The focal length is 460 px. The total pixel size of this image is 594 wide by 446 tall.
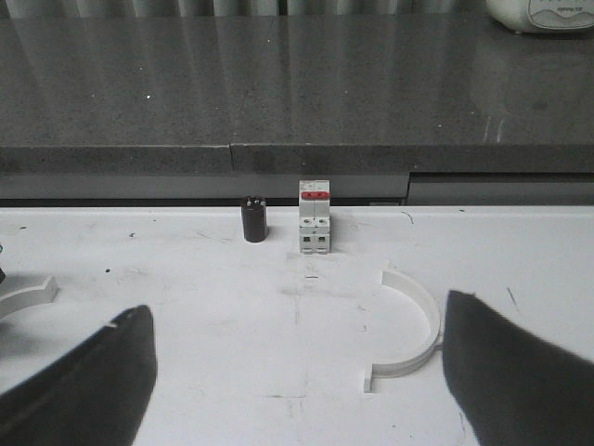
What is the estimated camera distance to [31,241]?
22.49 inches

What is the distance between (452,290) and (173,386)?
296 millimetres

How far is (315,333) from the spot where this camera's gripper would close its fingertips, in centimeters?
34.3

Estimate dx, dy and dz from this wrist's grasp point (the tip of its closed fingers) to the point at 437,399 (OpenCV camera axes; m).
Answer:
(0.118, 0.126, 0.273)

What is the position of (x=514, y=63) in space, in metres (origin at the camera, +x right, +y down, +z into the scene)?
(0.363, -0.244, 0.758)

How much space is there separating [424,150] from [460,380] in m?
0.470

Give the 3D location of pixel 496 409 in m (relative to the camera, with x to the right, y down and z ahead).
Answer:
(0.041, 0.040, 0.093)

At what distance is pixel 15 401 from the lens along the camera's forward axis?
0.243 ft

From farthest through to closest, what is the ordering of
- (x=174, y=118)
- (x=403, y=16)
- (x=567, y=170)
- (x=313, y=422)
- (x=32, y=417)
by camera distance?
1. (x=403, y=16)
2. (x=174, y=118)
3. (x=567, y=170)
4. (x=313, y=422)
5. (x=32, y=417)

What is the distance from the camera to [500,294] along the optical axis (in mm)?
483

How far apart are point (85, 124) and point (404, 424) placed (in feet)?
1.724

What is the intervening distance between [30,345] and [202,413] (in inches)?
7.53

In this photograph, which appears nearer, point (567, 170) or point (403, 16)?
point (567, 170)

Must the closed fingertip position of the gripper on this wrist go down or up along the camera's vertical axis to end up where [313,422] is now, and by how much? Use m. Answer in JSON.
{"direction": "down", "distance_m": 0.139}

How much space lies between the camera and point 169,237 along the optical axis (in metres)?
0.570

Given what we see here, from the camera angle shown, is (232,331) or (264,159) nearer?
(232,331)

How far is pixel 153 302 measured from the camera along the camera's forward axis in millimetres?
485

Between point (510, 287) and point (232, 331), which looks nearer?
point (232, 331)

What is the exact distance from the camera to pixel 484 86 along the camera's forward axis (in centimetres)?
68.4

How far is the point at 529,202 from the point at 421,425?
0.365 meters

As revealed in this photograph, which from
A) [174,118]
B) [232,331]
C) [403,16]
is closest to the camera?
[232,331]

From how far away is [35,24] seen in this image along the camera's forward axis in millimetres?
1024

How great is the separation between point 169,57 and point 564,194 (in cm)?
67.1

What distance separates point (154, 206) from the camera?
24.66 inches

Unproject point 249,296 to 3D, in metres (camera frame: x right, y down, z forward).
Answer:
(-0.048, 0.090, 0.488)

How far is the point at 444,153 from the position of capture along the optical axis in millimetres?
552

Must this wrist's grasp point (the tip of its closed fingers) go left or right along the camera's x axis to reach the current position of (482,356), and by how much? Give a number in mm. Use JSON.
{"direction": "right", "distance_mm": 37}
